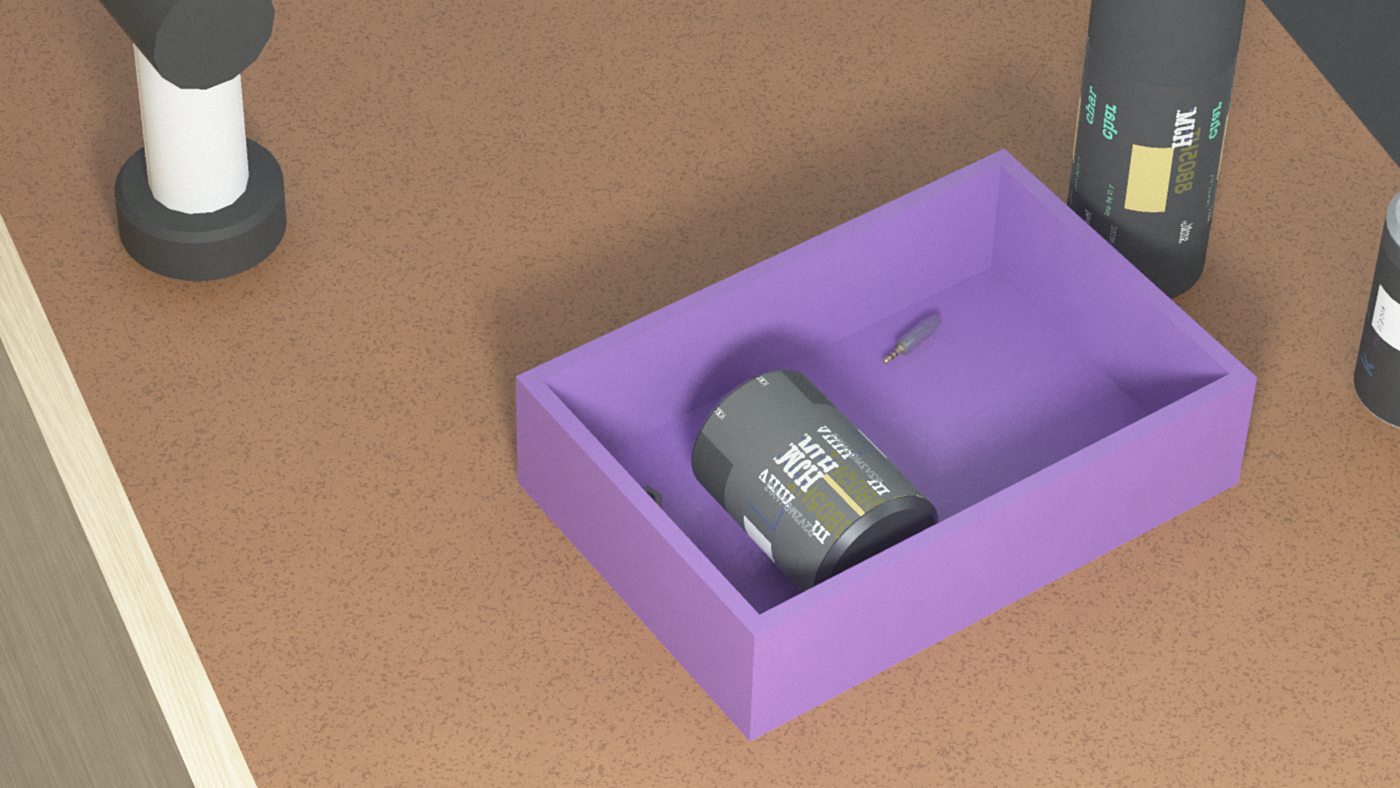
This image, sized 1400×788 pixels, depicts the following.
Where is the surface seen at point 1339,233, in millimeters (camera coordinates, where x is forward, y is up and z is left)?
(2061, 86, -342)

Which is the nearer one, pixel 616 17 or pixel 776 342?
pixel 776 342

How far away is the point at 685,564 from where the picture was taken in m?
1.786

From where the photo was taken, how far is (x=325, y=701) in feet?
5.966

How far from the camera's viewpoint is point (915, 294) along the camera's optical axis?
6.587 feet

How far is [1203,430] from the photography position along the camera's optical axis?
1.878m

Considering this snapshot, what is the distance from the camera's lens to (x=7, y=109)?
210.9 cm

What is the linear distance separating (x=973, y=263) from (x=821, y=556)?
270mm

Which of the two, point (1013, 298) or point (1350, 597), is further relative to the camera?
point (1013, 298)

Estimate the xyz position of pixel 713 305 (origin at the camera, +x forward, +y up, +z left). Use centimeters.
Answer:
(191.0, 4.4, -0.7)

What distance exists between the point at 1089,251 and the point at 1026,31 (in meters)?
0.267

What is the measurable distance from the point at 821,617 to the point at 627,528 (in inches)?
4.34

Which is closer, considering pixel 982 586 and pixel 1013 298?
pixel 982 586

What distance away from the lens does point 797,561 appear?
1824 mm

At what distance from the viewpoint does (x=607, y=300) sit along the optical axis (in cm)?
201.4

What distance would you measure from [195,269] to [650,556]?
0.336m

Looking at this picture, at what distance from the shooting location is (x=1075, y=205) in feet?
6.574
